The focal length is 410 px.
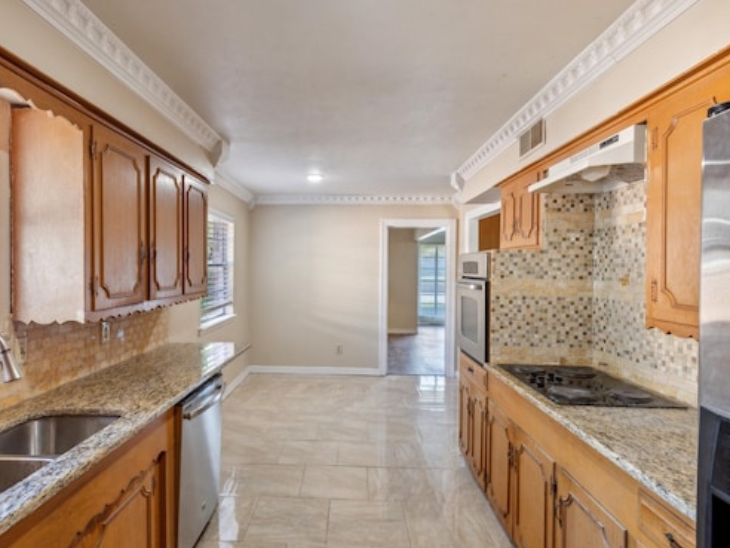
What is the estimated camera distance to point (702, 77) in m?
1.52

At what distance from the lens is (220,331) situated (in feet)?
15.3

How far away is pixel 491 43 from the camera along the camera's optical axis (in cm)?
193

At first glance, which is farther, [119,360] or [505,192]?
[505,192]

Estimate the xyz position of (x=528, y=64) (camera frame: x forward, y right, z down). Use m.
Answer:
(2.15, 0.82, -1.06)

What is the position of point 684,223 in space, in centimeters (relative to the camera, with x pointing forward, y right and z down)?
(157, 112, -18)

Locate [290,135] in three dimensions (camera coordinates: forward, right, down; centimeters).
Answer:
(317, -60, -108)

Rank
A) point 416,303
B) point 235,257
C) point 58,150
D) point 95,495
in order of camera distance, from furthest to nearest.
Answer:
point 416,303 → point 235,257 → point 58,150 → point 95,495

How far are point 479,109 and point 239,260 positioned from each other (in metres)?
3.73

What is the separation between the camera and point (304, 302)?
19.6 ft

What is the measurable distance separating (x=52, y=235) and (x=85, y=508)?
1078mm

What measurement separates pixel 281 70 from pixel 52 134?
1106 mm

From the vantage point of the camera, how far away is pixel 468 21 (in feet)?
5.71

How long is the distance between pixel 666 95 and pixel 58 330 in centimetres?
284

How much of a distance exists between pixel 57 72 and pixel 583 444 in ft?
8.21

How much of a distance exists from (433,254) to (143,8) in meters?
10.0

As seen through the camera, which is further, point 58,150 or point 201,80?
point 201,80

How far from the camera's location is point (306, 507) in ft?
8.94

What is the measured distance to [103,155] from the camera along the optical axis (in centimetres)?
177

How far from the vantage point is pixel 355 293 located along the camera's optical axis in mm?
6000

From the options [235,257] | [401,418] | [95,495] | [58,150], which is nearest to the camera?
[95,495]

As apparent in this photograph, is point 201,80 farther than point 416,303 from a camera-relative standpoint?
No

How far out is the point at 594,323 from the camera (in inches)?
107
